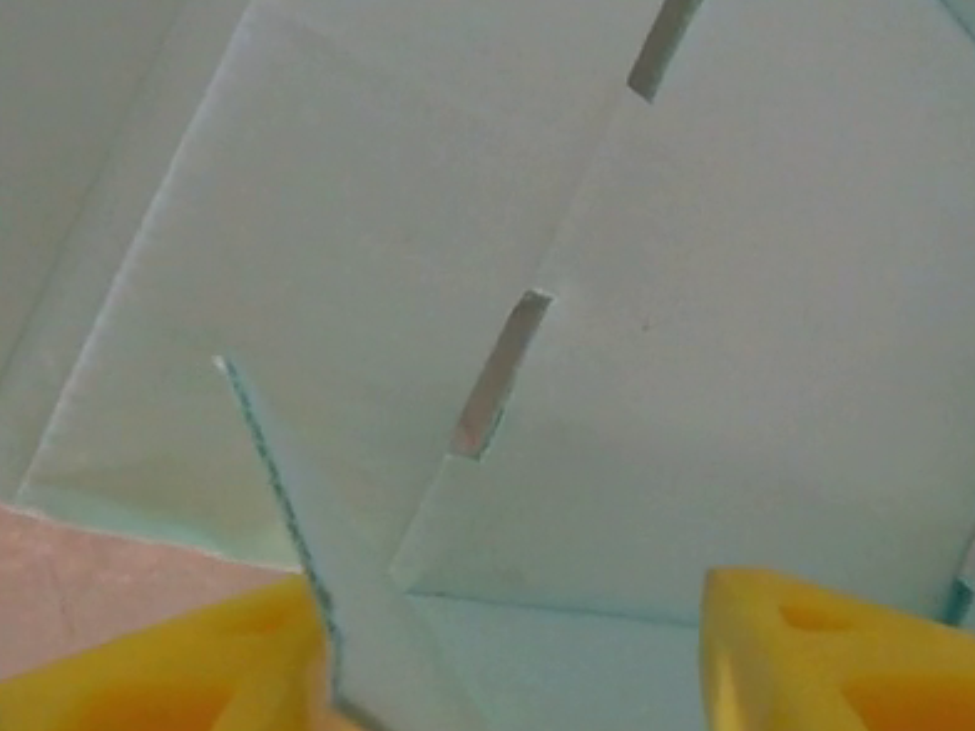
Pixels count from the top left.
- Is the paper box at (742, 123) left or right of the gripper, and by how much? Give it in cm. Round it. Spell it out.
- right: three centimetres
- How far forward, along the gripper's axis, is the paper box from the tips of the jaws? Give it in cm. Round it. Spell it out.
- seven centimetres
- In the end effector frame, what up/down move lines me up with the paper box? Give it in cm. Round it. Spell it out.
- up: three centimetres
